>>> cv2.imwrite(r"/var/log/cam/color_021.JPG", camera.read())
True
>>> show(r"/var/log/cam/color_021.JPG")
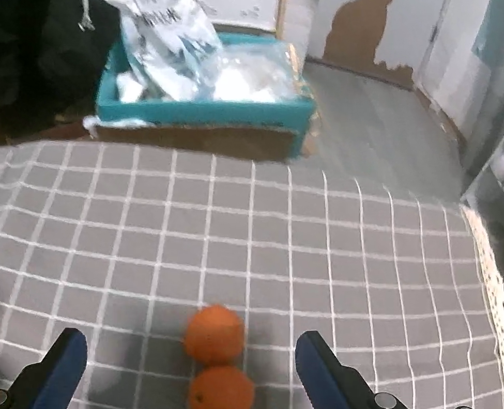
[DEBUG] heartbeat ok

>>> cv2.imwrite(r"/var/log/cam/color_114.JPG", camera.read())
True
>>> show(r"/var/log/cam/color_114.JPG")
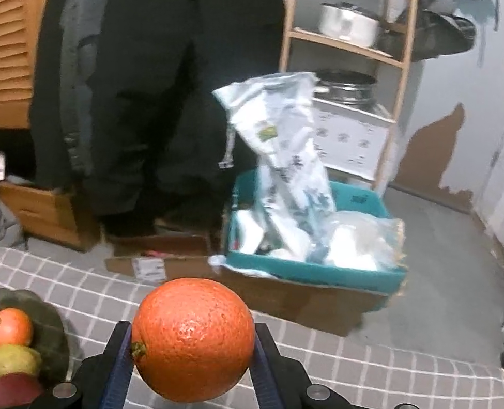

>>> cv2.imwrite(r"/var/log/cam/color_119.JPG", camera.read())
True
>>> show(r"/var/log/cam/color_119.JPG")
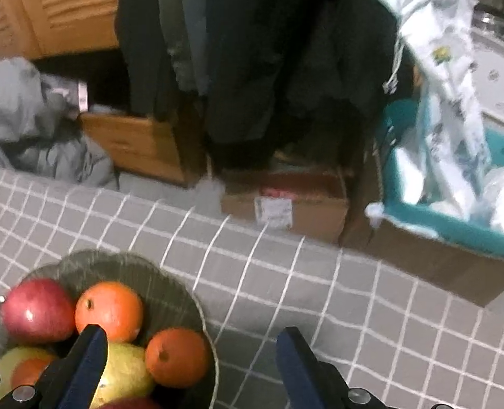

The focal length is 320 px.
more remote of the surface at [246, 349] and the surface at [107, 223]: The surface at [107, 223].
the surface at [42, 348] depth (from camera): 20.8 cm.
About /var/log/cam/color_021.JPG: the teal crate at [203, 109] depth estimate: 47.1 cm.
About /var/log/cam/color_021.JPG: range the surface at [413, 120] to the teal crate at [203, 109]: 130.7 cm.
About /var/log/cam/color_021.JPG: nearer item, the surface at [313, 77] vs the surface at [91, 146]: The surface at [91, 146].
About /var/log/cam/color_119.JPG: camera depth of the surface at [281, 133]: 83.5 cm.
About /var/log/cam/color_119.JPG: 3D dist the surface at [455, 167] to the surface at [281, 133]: 49.0 cm.
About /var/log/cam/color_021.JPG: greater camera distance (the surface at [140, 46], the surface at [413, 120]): The surface at [413, 120].
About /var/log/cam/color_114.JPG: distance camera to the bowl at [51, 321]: 32.7 cm.
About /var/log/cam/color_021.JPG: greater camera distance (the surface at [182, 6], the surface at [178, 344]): The surface at [182, 6].
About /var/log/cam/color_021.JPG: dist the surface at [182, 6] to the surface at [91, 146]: 38.6 cm.
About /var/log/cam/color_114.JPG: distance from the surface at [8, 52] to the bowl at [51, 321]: 68.0 cm.
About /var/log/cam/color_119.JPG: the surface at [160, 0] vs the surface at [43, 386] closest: The surface at [43, 386].
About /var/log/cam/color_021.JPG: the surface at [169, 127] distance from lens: 48.1 cm.
